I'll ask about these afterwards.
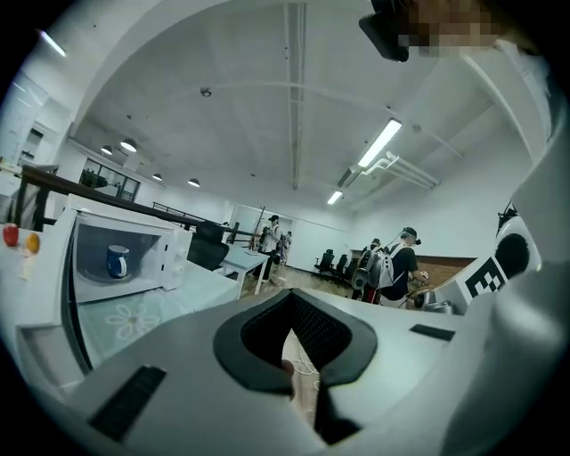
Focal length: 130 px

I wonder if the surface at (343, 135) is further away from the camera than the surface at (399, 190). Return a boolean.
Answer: False
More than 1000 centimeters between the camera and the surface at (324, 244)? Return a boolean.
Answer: False
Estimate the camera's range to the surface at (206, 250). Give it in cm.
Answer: 94 centimeters.
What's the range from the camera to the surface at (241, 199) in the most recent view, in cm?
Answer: 540 centimeters.
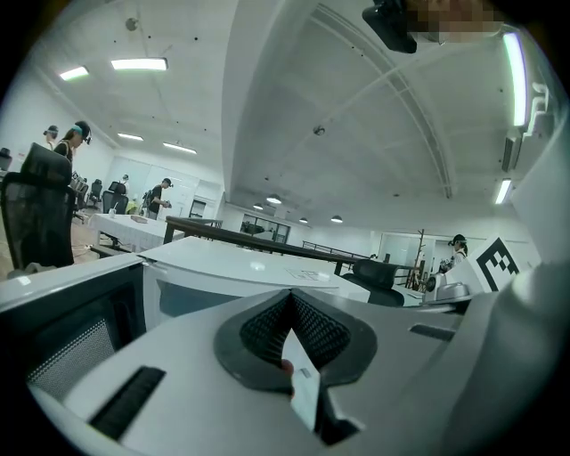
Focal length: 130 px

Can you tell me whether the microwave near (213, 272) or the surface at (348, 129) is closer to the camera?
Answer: The microwave near (213, 272).
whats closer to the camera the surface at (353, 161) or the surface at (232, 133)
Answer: The surface at (232, 133).
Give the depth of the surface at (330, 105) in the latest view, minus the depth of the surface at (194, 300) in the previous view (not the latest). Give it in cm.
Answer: 127 centimeters.
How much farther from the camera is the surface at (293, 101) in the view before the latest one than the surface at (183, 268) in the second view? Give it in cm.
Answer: 163 centimeters.
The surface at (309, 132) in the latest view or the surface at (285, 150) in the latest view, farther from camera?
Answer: The surface at (285, 150) in the latest view.
